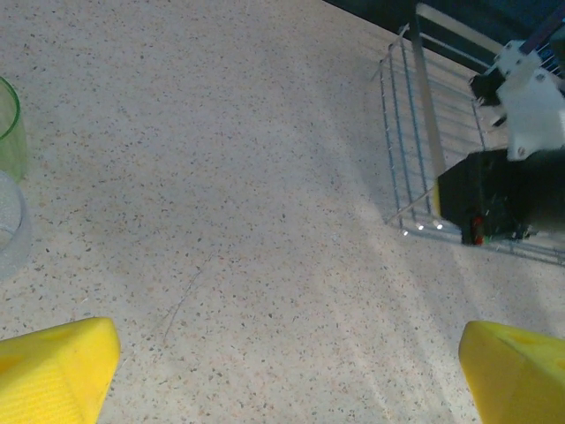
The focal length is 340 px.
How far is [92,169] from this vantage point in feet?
1.00

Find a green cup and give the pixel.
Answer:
(7,128)

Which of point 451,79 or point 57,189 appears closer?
point 57,189

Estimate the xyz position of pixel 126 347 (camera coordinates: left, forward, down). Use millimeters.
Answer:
(121, 265, 106)

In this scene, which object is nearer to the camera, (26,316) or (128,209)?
(26,316)

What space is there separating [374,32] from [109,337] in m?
0.64

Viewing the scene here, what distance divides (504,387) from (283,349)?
259 millimetres

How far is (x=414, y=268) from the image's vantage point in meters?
0.42

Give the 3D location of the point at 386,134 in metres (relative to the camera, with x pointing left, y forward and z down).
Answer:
(-0.150, 0.495, -0.111)

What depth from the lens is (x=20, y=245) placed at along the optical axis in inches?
8.57

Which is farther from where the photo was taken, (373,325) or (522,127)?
(373,325)

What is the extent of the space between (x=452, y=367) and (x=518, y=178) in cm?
25.3

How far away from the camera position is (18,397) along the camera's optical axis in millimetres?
61

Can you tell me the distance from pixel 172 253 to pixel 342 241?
185 millimetres

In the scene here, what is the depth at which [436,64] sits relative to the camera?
638 mm

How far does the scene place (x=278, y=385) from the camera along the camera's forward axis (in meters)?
0.30

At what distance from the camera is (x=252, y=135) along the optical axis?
396 mm

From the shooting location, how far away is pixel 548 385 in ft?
0.21
